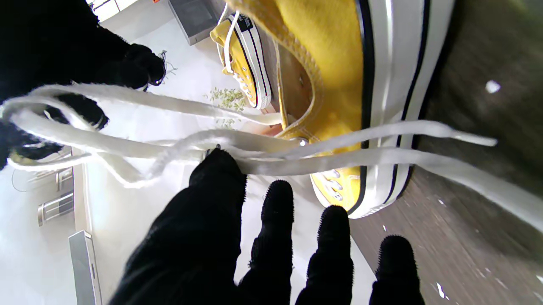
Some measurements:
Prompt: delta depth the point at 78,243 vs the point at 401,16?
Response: 19.5in

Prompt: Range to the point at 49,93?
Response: 4.4in

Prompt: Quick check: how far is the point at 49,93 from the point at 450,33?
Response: 6.8in

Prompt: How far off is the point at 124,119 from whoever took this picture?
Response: 25.2in

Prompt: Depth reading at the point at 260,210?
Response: 19.6in

